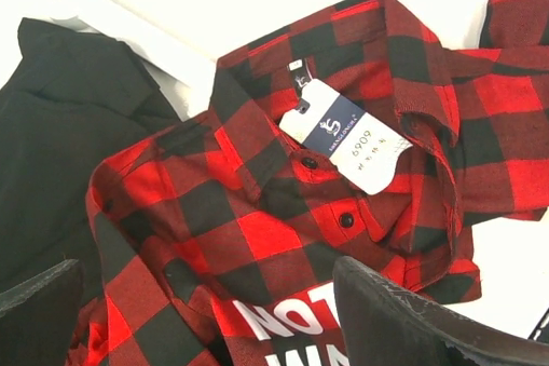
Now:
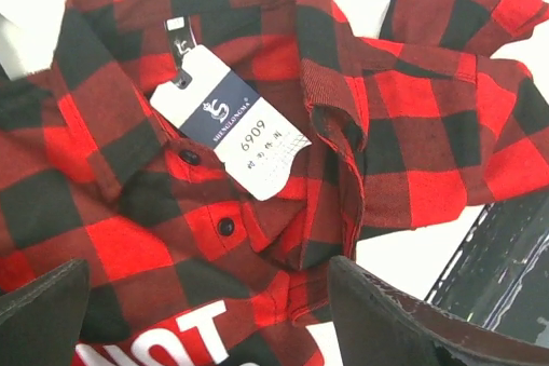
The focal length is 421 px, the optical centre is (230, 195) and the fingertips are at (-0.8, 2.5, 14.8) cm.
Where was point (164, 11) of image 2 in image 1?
[286, 57]
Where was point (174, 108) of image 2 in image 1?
[297, 128]
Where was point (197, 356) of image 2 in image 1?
[325, 322]
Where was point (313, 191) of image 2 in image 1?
[417, 185]
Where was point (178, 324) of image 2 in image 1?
[309, 296]
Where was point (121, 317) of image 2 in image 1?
[264, 288]
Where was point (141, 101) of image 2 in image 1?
[272, 125]
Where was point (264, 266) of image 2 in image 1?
[381, 252]
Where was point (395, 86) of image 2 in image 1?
[492, 88]
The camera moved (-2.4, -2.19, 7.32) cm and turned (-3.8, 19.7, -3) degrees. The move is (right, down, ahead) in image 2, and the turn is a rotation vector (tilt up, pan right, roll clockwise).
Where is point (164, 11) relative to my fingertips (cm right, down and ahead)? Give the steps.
Same point in image 1: (286, 57)
Lens distortion: small, but the shift is too small to rely on once the turn is undone
Estimated depth: about 26.4 cm
Right of the camera: about -4.2 cm
Down from the camera: about -11.7 cm
From the fingertips = (right, down, depth) - fingertips = (-4.2, -11.7, 26.4) - (-0.8, 2.5, 14.8) = (-3.4, -14.2, 11.6) cm
Between the fingers? no
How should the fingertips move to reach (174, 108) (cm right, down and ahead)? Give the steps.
Same point in image 1: (297, 128)
Lens distortion: small
Without the rotation = (297, 128) rotated by (3.8, -19.7, 3) degrees = (155, 98)
Disparity in x = 155 - 174 = -19 px
Pixels from centre = 155 - 230 = -75 px
Depth = (focal length * move right - pixels from centre * move ahead) / disparity = (421 * (-2.4) - (-75) * 7.32) / (-19) = (-1010.4 - (-549)) / (-19) = -461.4 / (-19) = 24.3 cm
Right of the camera = (x - centre x) * depth / focal length = (174 - 230) * 24.3 / 421 = -3.2 cm
Down from the camera = (y - centre y) * depth / focal length = (108 - 195) * 24.3 / 421 = -5.0 cm
From the fingertips = (right, down, depth) - fingertips = (-3.2, -5.0, 24.3) - (-0.8, 2.5, 14.8) = (-2.4, -7.5, 9.5) cm
Between the fingers? no
